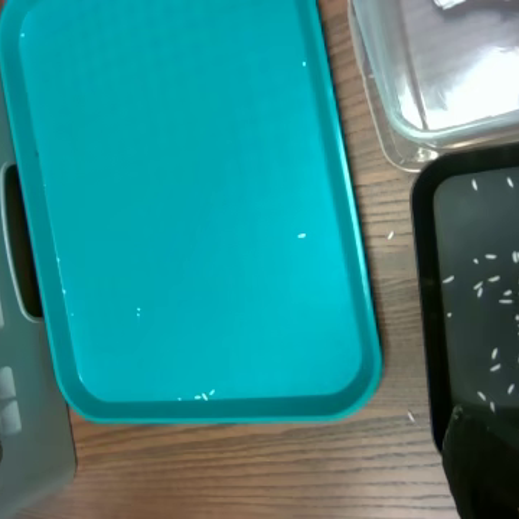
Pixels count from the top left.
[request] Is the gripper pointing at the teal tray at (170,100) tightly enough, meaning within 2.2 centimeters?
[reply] No.
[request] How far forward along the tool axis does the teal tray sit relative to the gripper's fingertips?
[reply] 32.3 centimeters.
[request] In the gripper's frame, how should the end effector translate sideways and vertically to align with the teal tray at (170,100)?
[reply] Left 4.2 centimeters, up 3.0 centimeters.
